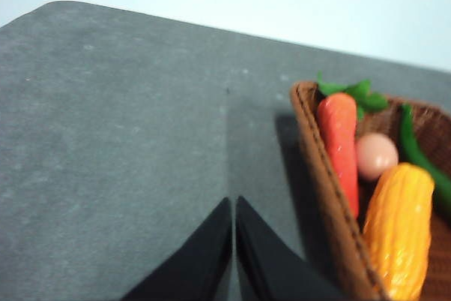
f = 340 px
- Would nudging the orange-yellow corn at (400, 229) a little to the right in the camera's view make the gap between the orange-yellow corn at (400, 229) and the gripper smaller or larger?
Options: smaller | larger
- larger
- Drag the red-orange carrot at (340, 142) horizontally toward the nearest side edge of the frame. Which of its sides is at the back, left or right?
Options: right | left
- left
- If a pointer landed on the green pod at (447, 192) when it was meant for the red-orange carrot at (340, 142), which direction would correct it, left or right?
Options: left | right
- left
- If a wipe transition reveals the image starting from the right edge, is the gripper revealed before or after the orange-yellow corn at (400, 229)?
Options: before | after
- after
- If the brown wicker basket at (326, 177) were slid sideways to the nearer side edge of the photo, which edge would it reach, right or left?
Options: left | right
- right
